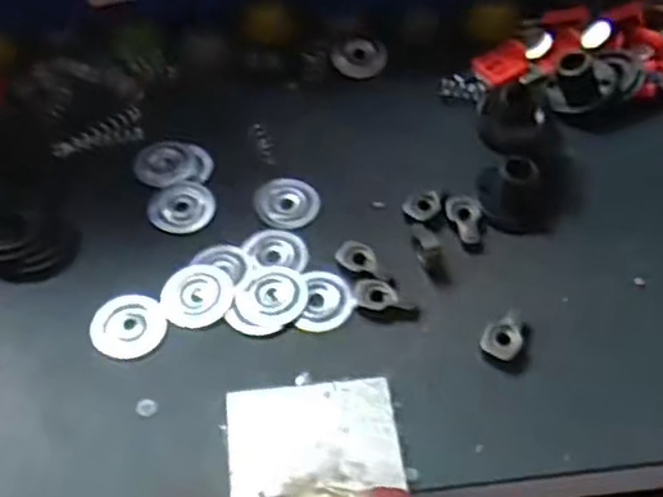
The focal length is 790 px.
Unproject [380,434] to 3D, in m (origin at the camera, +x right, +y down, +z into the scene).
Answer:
(0.021, 0.082, 0.348)

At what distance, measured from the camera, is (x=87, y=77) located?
0.48 m

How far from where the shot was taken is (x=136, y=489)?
340 millimetres

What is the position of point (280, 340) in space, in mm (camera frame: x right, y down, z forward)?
(-25, 44, 381)

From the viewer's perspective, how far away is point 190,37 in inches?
19.56

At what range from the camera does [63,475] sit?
34.2cm

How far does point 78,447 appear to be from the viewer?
13.74 inches

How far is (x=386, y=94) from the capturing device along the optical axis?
488 mm

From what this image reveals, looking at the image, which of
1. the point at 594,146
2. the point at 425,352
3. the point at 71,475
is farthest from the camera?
the point at 594,146

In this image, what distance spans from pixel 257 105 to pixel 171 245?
0.365 feet

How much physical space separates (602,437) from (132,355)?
0.22 m

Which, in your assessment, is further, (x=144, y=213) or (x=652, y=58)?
(x=652, y=58)

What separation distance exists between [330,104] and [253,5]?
0.09m

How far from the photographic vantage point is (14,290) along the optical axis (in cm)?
39.8

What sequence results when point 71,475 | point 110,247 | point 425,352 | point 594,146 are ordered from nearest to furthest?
point 71,475, point 425,352, point 110,247, point 594,146

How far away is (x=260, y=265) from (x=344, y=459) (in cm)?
11.2

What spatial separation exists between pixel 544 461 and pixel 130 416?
186 mm

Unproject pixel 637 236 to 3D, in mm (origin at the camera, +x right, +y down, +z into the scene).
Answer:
(160, -6, 419)

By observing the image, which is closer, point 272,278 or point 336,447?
point 336,447

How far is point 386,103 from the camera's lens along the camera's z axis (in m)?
0.48

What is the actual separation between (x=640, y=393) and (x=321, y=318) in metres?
0.15

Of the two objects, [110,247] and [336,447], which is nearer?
[336,447]

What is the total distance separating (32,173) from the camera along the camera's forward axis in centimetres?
43.8
